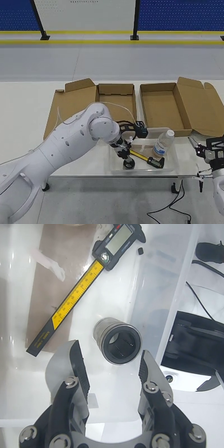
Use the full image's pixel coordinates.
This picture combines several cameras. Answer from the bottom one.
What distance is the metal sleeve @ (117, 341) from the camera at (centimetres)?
about 17.5 centimetres
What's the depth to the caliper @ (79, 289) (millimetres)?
about 196 millimetres
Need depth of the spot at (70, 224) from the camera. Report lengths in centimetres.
about 17.6 centimetres
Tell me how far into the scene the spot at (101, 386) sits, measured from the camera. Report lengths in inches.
about 9.6 inches
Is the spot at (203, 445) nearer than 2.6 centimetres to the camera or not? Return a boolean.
false
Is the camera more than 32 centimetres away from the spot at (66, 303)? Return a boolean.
false
